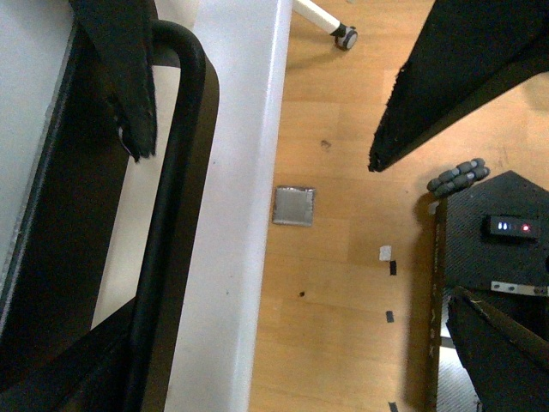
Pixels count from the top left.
With respect to the fingers, the black bar handle seen at (175, 215) is located on the left.
The depth at the black bar handle seen at (175, 215) is 3.3 inches.
In the end effector frame, the vertical misalignment between the approach axis and the black bar handle seen at (175, 215) is 1.1 inches up.
